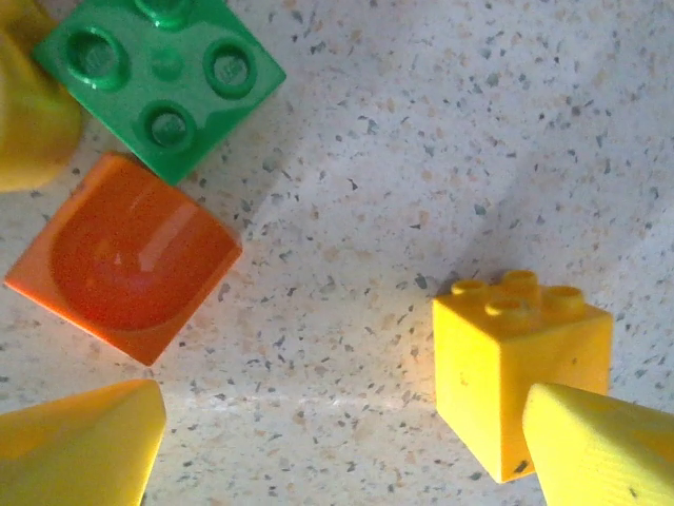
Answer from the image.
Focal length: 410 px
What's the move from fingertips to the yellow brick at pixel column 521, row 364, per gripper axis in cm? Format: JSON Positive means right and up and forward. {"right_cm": 4.0, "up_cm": 0.8, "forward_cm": 0.4}
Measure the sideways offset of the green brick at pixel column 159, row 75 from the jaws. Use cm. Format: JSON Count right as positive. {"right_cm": -3.3}
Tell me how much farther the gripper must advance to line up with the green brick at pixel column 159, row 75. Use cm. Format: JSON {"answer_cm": 1.1}
